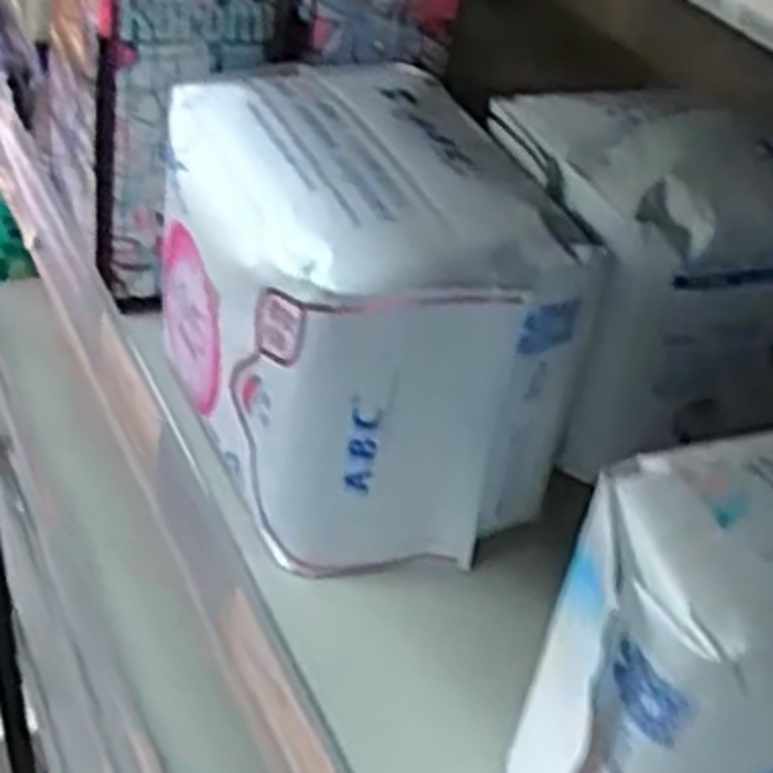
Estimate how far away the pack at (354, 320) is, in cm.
30.0
